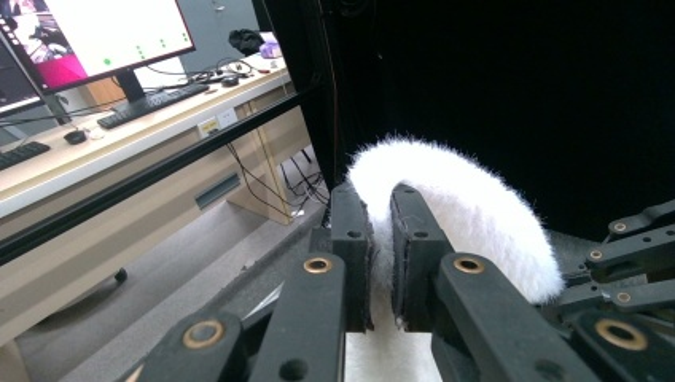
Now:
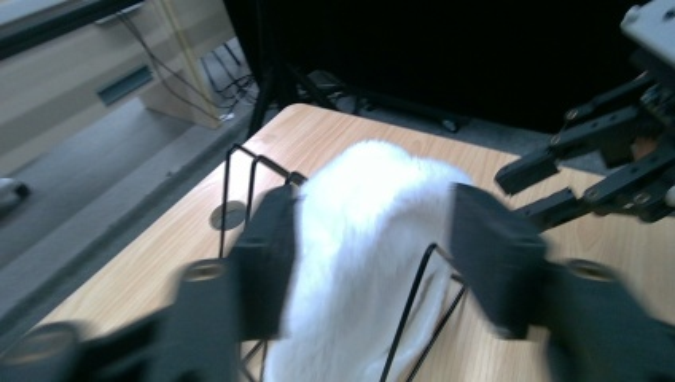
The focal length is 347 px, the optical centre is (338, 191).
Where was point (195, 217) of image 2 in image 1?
hidden
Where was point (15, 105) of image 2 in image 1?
[135, 212]
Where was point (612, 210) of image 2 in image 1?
moved
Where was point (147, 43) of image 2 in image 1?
[239, 155]
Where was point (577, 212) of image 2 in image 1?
moved
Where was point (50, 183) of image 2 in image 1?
[142, 270]
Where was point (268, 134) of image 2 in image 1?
hidden
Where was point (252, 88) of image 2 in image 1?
[321, 185]
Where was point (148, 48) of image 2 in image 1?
[239, 159]
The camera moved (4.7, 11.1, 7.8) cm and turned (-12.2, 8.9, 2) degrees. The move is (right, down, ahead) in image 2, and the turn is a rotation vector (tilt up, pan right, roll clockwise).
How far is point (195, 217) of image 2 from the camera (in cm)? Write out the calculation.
In image 1: hidden, so can't triangulate
Depth by eye ≈ 44.6 cm
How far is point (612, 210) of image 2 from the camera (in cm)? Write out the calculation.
In image 1: it moved, so can't triangulate
Depth by eye ≈ 20.1 cm
